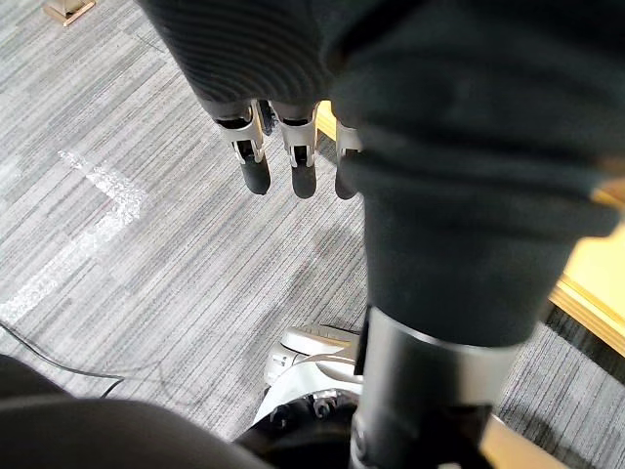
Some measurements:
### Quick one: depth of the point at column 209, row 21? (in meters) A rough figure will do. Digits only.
0.06

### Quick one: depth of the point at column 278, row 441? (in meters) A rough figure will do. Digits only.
0.12

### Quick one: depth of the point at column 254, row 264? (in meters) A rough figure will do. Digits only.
0.59

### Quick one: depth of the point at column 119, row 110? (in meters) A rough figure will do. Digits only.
0.69

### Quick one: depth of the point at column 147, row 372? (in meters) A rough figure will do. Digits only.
0.53

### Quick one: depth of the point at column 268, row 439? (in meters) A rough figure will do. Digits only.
0.12

